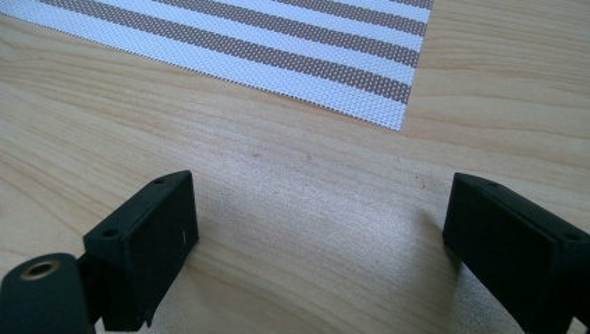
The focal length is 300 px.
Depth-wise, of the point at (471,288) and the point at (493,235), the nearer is the point at (493,235).
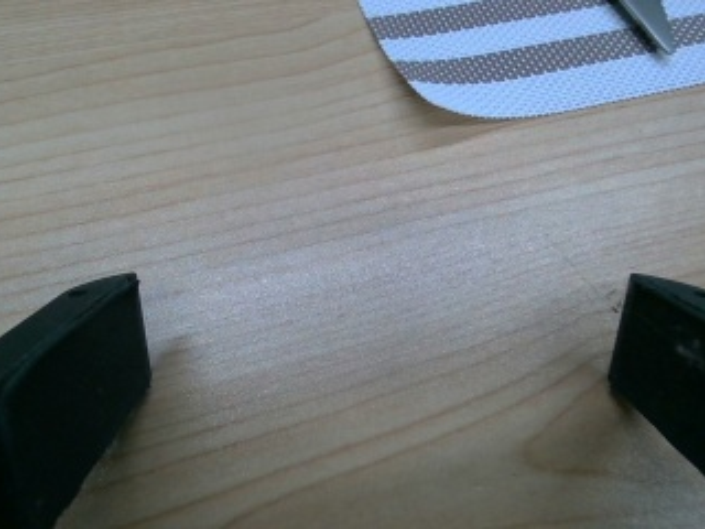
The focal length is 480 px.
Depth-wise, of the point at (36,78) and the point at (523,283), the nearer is the point at (523,283).
